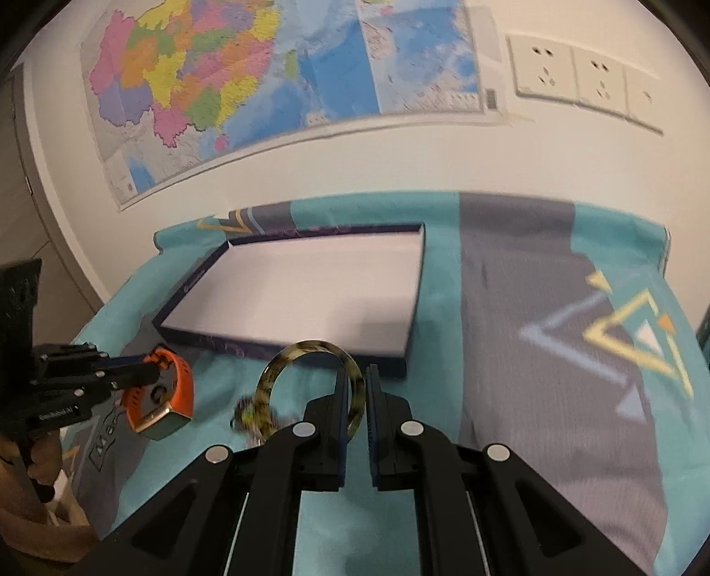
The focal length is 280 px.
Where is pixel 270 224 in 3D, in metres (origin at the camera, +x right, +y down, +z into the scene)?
(-0.145, -0.111, 0.456)

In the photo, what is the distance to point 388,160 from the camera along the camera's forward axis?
35.5cm

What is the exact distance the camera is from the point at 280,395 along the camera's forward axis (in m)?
0.205

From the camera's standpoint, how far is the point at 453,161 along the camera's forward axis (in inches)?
12.86

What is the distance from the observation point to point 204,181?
462 mm

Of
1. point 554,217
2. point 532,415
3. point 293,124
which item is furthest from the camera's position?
point 293,124

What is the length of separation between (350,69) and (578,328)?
0.391 m

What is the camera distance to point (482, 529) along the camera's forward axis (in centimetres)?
4.8

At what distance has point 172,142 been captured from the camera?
418 mm

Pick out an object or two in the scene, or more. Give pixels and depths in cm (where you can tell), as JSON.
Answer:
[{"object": "map", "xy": [262, 84], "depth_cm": 31.9}, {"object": "shallow dark-rimmed box", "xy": [292, 296], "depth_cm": 29.9}, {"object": "watch", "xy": [171, 402], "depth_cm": 13.4}, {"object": "tortoiseshell bangle", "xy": [280, 366]}]

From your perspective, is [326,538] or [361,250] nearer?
[326,538]

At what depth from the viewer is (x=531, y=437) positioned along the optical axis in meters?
0.134

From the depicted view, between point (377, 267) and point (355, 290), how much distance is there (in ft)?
0.145

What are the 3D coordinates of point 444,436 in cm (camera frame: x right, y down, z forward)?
(2.7, 4.4, 7.1)

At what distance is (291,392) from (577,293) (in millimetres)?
286

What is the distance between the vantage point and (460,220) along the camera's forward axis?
353mm

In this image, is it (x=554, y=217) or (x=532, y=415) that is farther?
(x=554, y=217)

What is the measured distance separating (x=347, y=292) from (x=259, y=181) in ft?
0.936
